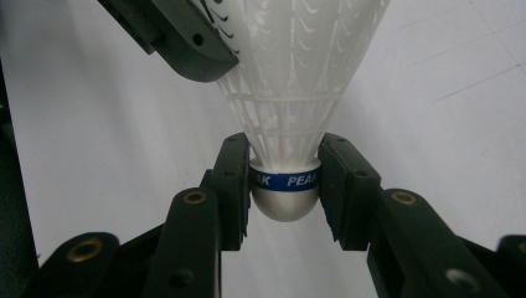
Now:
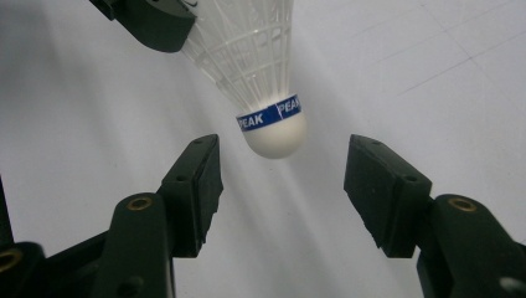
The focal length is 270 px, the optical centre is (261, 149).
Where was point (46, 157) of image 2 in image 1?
[65, 141]
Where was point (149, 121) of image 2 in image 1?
[170, 111]
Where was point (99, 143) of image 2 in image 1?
[119, 131]
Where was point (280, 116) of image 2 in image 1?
moved
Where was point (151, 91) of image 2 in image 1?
[173, 80]
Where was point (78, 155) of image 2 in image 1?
[97, 143]
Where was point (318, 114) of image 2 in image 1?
[345, 117]
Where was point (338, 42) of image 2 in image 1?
[373, 39]
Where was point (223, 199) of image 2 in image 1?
hidden
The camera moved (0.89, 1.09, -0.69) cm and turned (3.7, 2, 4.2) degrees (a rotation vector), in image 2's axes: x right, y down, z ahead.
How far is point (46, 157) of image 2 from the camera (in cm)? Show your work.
Same point in image 1: (65, 141)
Lens distortion: small
With the camera's turn undone = (65, 141) rotated by (-3.7, -2, -4.2) degrees = (50, 174)
Shift in y = 174 − 157 = 17 px
Pixels from centre = 174 − 149 = 25 px
Depth = (focal length × move down − pixels from centre × move ahead) / shift = (270 × 1.09 − 25 × (-0.69)) / 17 = (294.3 − (-17.25)) / 17 = 311.55 / 17 = 18.3 cm
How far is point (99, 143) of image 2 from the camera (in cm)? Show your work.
Same point in image 1: (119, 131)
Lens distortion: small
With the camera's turn undone = (119, 131) rotated by (-3.7, -2, -4.2) degrees = (107, 159)
Shift in y = 159 − 143 = 16 px
Pixels from centre = 159 − 149 = 10 px
Depth = (focal length × move down − pixels from centre × move ahead) / shift = (270 × 1.09 − 10 × (-0.69)) / 16 = (294.3 − (-6.9)) / 16 = 301.2 / 16 = 18.8 cm
